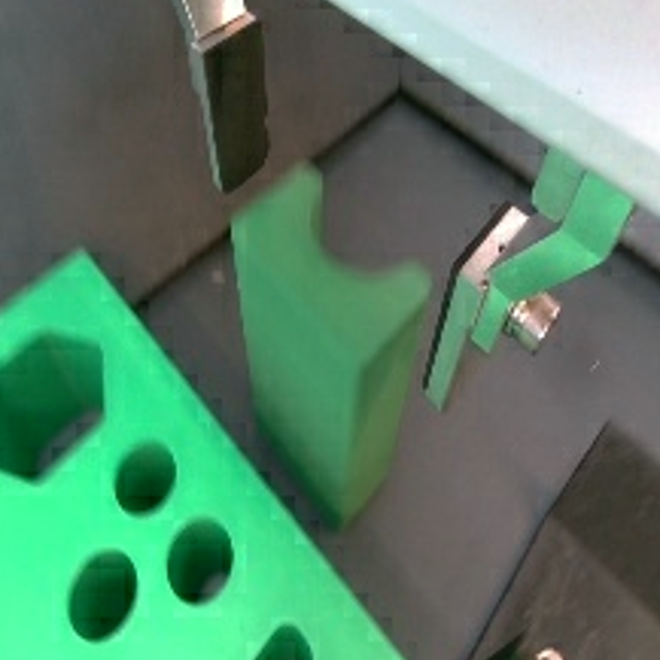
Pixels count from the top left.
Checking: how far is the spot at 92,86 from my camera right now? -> 0.240 metres
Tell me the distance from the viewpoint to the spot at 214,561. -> 0.186 metres
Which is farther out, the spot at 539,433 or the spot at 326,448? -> The spot at 539,433
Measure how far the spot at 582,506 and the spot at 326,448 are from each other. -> 0.117 metres
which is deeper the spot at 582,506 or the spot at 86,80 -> The spot at 86,80
